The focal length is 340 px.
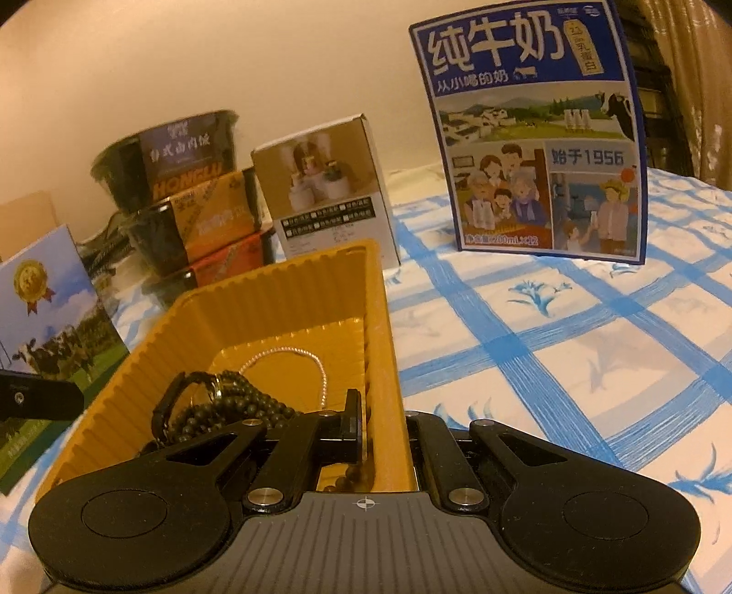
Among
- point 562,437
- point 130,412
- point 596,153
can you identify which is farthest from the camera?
point 596,153

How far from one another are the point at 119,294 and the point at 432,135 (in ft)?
3.666

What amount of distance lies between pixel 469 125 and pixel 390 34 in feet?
3.195

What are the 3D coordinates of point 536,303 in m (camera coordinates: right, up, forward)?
(0.143, 0.011, 0.260)

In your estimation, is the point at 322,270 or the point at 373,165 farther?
the point at 373,165

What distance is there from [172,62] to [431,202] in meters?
1.085

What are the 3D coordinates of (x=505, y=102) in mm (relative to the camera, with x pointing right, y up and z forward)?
(140, 212, 271)

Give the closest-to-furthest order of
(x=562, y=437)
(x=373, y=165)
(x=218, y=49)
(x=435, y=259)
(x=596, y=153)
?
(x=562, y=437) → (x=596, y=153) → (x=373, y=165) → (x=435, y=259) → (x=218, y=49)

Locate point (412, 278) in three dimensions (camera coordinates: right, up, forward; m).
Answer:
(0.051, 0.040, 0.361)

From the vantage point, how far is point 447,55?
0.272 meters

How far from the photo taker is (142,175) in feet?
0.988

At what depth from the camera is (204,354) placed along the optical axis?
1.017 ft

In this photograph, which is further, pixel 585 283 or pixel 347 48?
pixel 347 48

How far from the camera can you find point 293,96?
96.7 cm

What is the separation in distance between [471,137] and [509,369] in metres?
0.250

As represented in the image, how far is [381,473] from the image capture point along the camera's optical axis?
0.281 feet

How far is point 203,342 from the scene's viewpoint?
315 mm

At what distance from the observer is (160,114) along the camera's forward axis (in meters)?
0.904

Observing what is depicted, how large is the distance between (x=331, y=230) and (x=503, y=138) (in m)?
0.217

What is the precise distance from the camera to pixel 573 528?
4.1 cm

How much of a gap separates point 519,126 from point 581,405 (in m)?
0.268

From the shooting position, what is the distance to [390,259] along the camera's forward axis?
0.395m

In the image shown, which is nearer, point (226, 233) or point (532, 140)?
point (532, 140)
